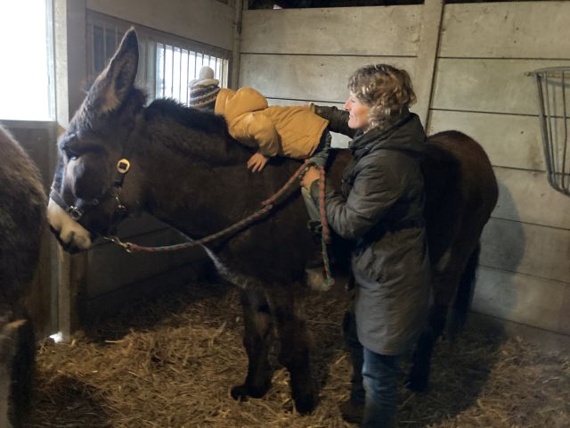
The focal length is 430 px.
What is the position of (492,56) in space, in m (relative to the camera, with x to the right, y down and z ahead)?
(1.34, -1.02, 2.75)

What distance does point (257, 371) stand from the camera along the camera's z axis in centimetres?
222

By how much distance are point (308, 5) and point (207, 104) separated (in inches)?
86.6

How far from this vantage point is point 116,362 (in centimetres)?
245

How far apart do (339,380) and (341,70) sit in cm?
216

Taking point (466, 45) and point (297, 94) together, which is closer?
point (466, 45)

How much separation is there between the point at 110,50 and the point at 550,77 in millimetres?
2631

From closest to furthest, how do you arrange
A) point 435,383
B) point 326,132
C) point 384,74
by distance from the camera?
point 384,74
point 326,132
point 435,383

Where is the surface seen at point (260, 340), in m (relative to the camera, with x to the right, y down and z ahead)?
(-0.13, 0.65, 2.20)

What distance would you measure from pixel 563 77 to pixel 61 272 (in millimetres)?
3153

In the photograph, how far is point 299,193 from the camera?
1884 mm

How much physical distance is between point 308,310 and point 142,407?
58.5 inches

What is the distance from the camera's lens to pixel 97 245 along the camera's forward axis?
8.73ft

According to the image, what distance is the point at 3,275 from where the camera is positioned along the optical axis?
1063 millimetres

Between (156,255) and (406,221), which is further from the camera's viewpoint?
(156,255)

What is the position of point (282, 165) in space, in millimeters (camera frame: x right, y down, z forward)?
(-10, -216, 1899)

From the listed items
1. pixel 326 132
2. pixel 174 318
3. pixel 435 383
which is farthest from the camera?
pixel 174 318

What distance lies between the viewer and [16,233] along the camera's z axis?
1097 millimetres

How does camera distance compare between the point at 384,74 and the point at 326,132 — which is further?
the point at 326,132

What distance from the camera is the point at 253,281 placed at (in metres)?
1.92

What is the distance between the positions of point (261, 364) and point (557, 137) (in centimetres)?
226

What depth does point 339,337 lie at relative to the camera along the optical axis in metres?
2.92

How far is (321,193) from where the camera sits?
1.62 meters
